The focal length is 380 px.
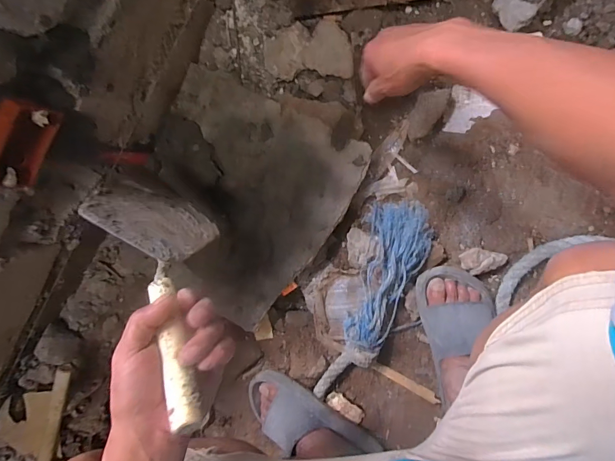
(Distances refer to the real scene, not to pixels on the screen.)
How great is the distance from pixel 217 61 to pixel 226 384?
2.024 feet

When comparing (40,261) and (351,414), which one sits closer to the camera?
(40,261)

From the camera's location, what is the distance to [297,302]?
738mm

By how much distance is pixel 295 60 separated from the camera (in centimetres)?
63.7

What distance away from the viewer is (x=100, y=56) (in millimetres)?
494

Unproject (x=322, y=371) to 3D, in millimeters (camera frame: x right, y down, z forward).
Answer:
(30, 265, 704)

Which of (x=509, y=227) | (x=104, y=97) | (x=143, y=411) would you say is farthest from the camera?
(x=509, y=227)

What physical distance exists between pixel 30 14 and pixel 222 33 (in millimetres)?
317

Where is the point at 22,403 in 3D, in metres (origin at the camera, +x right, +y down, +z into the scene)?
(-0.546, 0.334, 0.764)

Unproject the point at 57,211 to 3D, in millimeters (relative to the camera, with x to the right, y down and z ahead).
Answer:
(-379, -28, 601)

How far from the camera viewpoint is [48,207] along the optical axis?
0.584m

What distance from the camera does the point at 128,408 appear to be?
33.0 cm

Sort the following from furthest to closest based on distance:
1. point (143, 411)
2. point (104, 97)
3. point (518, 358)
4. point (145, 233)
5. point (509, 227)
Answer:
point (509, 227) > point (104, 97) > point (145, 233) > point (143, 411) > point (518, 358)

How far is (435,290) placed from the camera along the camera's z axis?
62.2cm

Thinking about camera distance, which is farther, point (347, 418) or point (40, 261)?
point (347, 418)

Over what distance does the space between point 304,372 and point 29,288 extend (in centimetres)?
47.9

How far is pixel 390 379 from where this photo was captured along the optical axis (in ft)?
2.264

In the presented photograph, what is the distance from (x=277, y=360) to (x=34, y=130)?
0.534 m

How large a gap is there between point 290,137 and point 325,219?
153mm

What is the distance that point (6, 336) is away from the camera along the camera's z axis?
66.1 cm

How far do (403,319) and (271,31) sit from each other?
55.3 centimetres

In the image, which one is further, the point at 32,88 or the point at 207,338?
the point at 32,88

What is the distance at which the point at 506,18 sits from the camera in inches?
22.03
